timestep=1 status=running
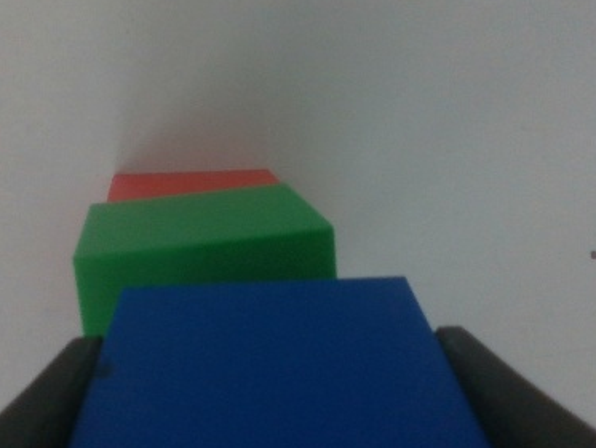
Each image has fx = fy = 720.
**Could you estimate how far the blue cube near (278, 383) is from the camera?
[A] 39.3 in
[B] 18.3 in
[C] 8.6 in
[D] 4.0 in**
D

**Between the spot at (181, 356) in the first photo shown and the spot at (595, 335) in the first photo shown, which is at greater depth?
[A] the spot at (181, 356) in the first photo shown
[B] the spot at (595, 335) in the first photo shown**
B

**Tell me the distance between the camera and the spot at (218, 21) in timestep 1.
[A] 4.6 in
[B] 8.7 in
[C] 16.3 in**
B

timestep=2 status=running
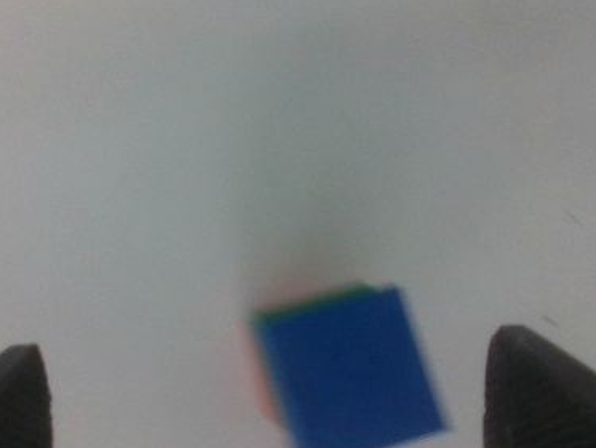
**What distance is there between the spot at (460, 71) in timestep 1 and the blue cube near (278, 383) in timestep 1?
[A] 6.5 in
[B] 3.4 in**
A

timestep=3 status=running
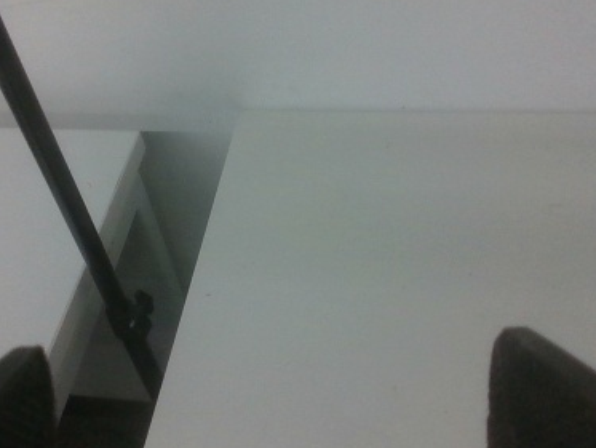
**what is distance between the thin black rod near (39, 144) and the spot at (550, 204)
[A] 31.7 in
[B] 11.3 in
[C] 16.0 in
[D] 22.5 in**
C

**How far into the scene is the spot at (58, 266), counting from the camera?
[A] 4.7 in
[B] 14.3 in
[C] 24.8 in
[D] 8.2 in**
C

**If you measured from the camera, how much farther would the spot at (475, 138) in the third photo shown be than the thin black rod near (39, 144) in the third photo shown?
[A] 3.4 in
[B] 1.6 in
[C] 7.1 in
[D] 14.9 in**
C

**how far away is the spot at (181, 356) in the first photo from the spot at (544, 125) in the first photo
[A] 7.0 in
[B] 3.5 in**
A

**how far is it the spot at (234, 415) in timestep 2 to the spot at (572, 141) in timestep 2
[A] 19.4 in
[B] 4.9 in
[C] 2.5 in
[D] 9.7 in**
D

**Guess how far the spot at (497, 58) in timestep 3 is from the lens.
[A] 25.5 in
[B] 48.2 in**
A

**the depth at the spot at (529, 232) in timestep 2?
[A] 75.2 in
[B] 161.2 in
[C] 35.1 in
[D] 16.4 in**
D

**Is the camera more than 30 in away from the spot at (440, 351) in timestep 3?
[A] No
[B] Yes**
A

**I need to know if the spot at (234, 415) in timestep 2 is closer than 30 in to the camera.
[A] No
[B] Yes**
B

